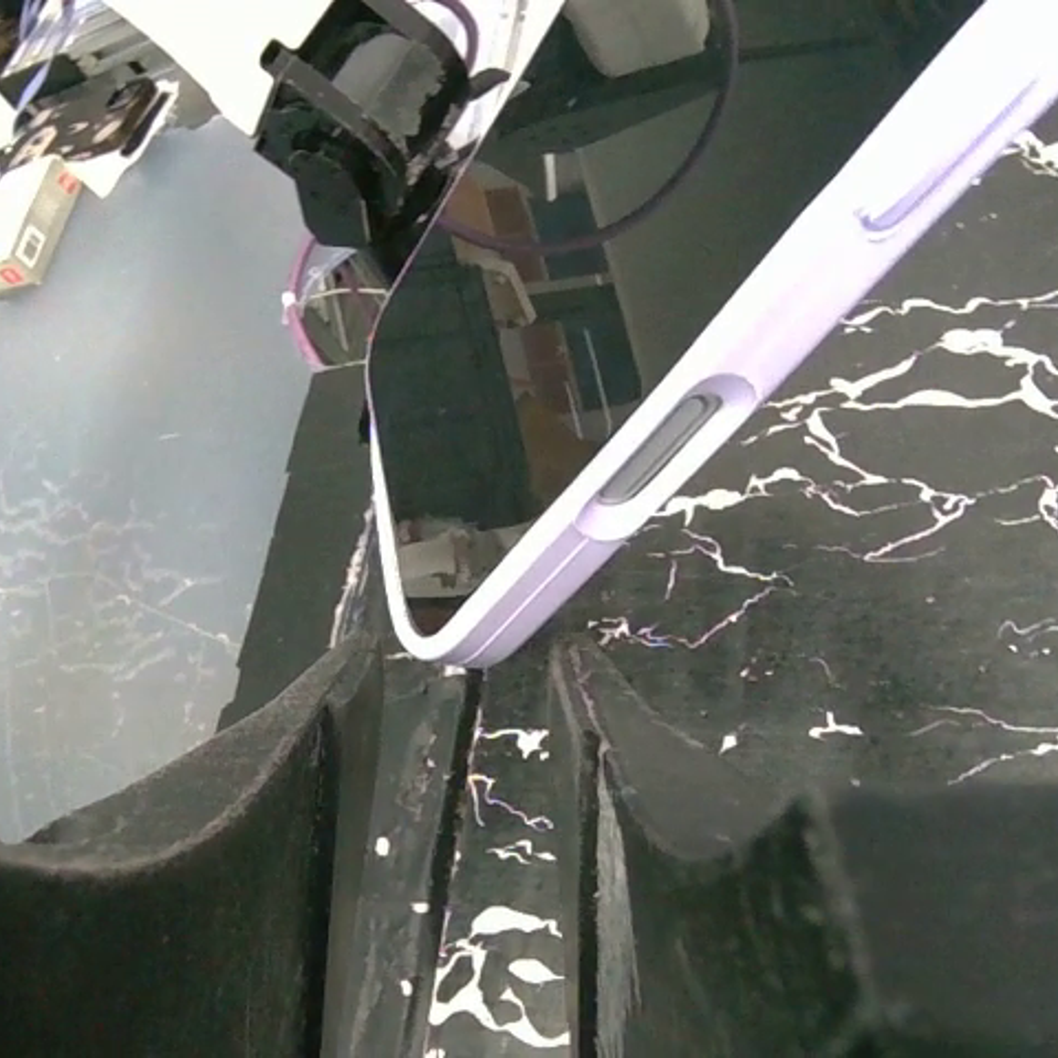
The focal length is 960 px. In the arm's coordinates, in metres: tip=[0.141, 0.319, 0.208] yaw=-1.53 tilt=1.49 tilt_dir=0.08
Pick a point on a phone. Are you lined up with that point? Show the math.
Phone: at (792, 126)
Going straight down, the gripper lands at: (460, 651)
Gap right in the picture: about 0.064 m
Gap up in the picture: about 0.011 m
Picture right, in the arm's axes = (cos(yaw), sin(yaw)) = (cos(-1.53), sin(-1.53)) = (0.041, -0.999)
Picture up, in the arm's axes = (-sin(yaw), cos(yaw)) = (0.999, 0.041)
Move = gap right * picture right + gap up * picture up = 0.064 * (0.041, -0.999) + 0.011 * (0.999, 0.041) = (0.014, -0.063) m
Target = tip + move = (0.141, 0.319) + (0.014, -0.063) = (0.155, 0.256) m
Distance to move = sqrt(0.014^2 + (-0.063)^2) = 0.065 m
Lined up (within 0.02 m)? 0.065 >= 0.02, so no
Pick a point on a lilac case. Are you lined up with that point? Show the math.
Lilac case: at (1026, 45)
Going straight down, the gripper lands at: (460, 651)
Gap right in the picture: about 0.082 m
Gap up in the picture: about 0.006 m
Picture right, in the arm's axes = (cos(yaw), sin(yaw)) = (cos(-1.53), sin(-1.53)) = (0.041, -0.999)
Picture up, in the arm's axes = (-sin(yaw), cos(yaw)) = (0.999, 0.041)
Move = gap right * picture right + gap up * picture up = 0.082 * (0.041, -0.999) + 0.006 * (0.999, 0.041) = (0.009, -0.082) m
Target = tip + move = (0.141, 0.319) + (0.009, -0.082) = (0.150, 0.237) m
Distance to move = sqrt(0.009^2 + (-0.082)^2) = 0.082 m
Lined up (within 0.02 m)? 0.082 >= 0.02, so no
